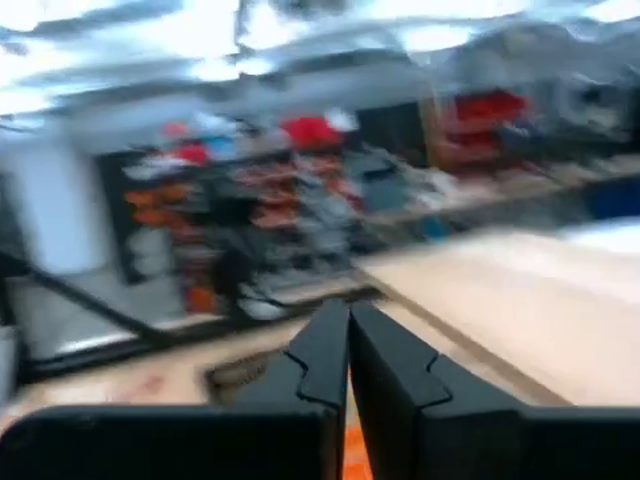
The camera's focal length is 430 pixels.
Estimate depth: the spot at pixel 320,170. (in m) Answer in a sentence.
The distance between the lens and the spot at pixel 320,170 is 2.2 m.
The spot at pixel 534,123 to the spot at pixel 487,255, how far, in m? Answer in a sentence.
The segment joining the spot at pixel 534,123 and the spot at pixel 487,255 has a length of 3.8 m.
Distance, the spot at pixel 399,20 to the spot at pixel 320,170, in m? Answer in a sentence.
The spot at pixel 320,170 lies at a distance from the spot at pixel 399,20 of about 2.1 m.
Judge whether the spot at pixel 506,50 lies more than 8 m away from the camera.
no
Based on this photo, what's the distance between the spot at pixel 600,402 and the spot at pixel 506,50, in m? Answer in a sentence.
Between the spot at pixel 600,402 and the spot at pixel 506,50, the distance is 4.1 m.
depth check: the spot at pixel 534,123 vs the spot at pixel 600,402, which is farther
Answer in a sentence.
Ranking the spot at pixel 534,123 and the spot at pixel 600,402 by depth, the farther comes out as the spot at pixel 534,123.
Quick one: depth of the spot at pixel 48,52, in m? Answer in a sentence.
The camera is separated from the spot at pixel 48,52 by 3.3 m.
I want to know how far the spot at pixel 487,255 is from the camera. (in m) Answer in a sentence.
The picture puts the spot at pixel 487,255 at a depth of 0.4 m.
